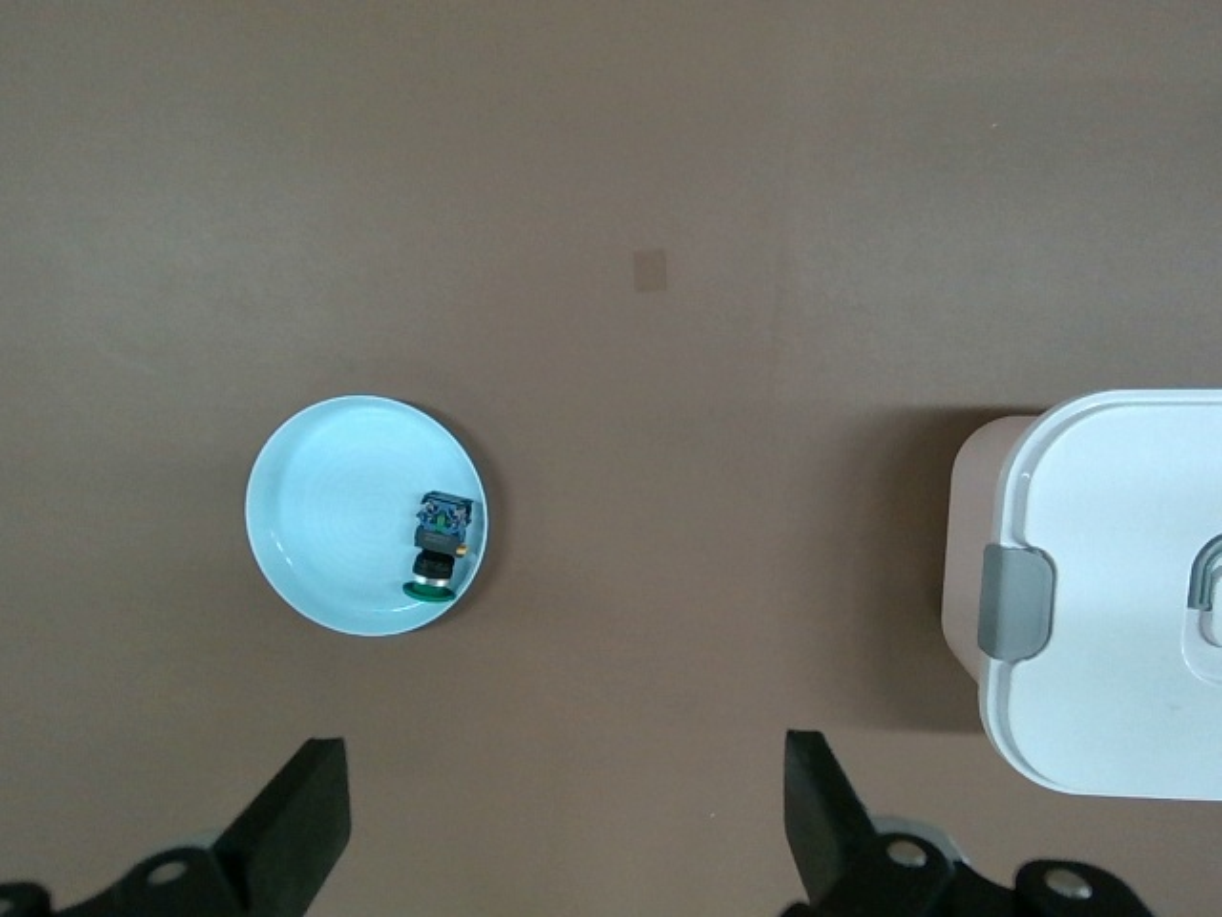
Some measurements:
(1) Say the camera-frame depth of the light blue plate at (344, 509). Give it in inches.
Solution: 22.5 in
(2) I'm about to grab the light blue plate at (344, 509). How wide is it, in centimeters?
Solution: 18.6 cm
